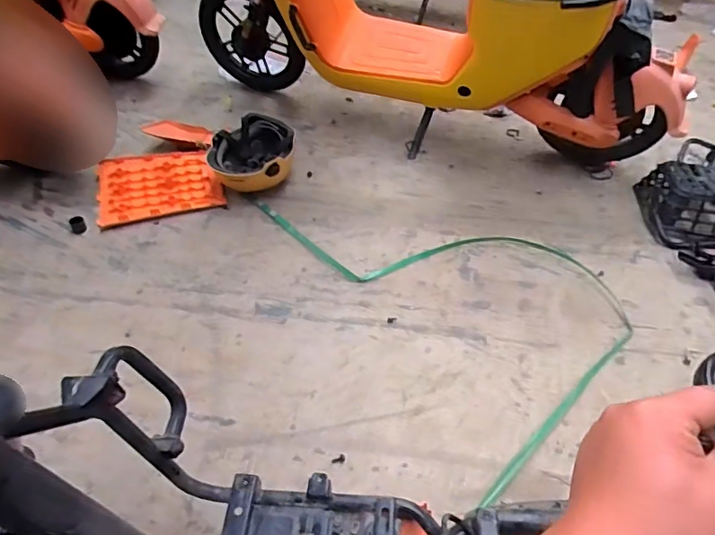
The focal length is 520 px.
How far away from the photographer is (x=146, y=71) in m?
1.95

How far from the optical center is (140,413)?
98.5 centimetres

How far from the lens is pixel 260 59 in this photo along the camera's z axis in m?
1.84

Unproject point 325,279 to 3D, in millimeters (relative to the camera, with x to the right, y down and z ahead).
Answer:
(-79, 30, 1272)

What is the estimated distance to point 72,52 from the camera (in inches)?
44.91

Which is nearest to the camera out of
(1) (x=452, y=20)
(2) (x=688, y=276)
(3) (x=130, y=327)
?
(3) (x=130, y=327)

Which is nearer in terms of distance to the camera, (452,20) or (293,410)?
(293,410)

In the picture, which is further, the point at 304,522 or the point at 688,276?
the point at 688,276

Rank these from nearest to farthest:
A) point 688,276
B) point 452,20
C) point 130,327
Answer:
1. point 130,327
2. point 688,276
3. point 452,20

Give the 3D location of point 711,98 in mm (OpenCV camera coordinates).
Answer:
(1452, -694, 2114)

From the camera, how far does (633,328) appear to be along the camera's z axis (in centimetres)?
121.9

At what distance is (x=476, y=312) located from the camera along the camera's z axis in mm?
1227

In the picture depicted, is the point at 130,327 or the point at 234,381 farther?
the point at 130,327

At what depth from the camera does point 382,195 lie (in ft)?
4.94

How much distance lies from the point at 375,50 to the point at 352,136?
289mm

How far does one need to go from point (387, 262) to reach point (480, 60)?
2.171 feet

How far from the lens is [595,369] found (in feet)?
3.70

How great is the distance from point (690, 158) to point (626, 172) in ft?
0.80

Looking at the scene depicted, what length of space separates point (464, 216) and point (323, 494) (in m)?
0.98

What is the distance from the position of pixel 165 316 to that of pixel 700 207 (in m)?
1.44

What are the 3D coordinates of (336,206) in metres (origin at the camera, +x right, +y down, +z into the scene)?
(-0.061, -0.177, 1.481)

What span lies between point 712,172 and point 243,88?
1.56 metres

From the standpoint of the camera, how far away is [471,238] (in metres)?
1.41
